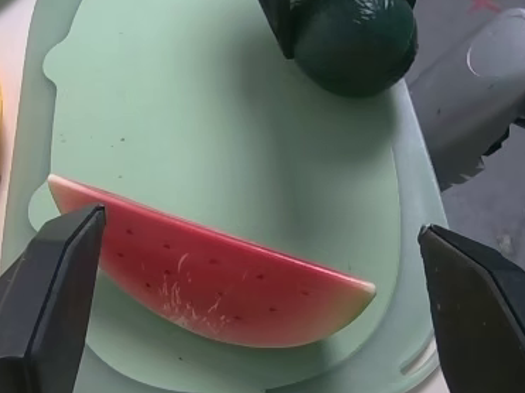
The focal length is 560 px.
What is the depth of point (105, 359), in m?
0.22
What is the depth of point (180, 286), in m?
0.19
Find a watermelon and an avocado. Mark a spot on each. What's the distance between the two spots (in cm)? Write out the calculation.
Watermelon: at (232, 290), depth ≈ 18.4 cm
Avocado: at (354, 26), depth ≈ 25.4 cm
Offset across the image ≈ 12.4 cm
Depth offset = 25.4 - 18.4 = 7.0 cm
Total distance = sqrt(offset across the image^2 + depth offset^2) = sqrt(12.4^2 + 7.0^2) = 14.2 cm
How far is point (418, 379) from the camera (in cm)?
20.8
